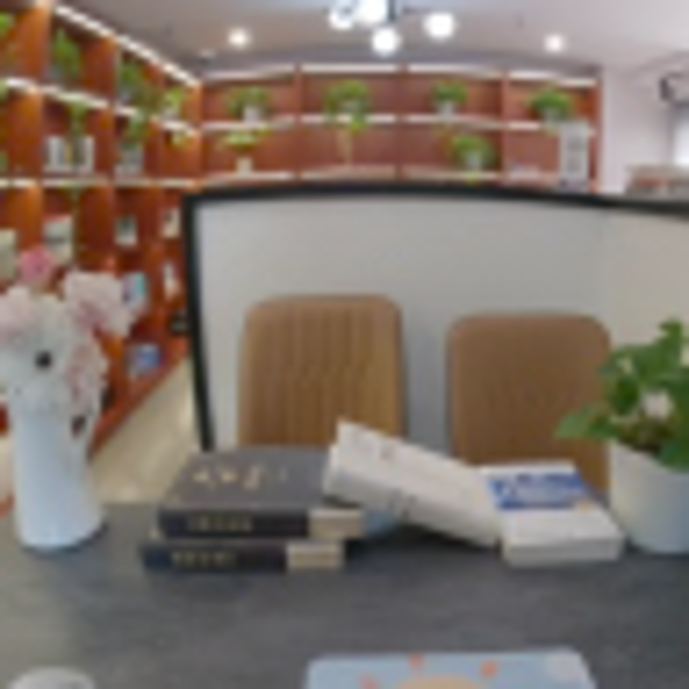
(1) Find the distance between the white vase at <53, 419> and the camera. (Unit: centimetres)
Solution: Approx. 71.7 centimetres
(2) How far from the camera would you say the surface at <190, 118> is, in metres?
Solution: Approx. 4.639 metres
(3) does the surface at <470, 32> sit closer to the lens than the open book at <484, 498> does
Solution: No
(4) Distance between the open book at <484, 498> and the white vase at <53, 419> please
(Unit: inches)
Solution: Approx. 21.4 inches
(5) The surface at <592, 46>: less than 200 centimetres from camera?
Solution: No
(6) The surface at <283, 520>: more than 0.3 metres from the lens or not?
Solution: Yes
